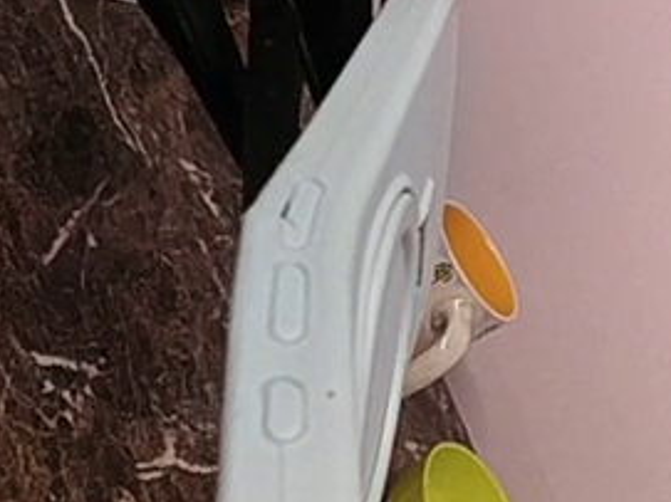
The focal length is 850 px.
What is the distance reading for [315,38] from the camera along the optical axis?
0.149 m

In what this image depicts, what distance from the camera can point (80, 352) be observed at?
38.9 cm

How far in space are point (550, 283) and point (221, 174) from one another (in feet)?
0.966

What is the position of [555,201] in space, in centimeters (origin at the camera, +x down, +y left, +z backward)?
(-4.0, -18.6, -70.0)

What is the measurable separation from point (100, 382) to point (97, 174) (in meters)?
0.133

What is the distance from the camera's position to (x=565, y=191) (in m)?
0.696

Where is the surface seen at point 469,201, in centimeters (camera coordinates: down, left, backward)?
(-4.3, -11.8, -74.3)

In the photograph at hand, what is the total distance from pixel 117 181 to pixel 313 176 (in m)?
0.400

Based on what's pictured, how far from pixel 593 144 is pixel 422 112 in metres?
0.602

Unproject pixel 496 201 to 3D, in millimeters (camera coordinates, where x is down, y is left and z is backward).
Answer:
(-42, -140, -729)

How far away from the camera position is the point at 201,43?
0.560 feet

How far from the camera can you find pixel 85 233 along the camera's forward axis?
0.433 meters

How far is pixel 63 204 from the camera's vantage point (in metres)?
0.431

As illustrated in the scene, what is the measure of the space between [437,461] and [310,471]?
1.540 feet

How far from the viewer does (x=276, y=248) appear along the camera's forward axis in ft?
0.293

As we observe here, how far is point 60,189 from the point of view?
0.434 m

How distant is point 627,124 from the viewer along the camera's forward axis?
67.2 cm

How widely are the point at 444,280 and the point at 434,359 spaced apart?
1.93 inches
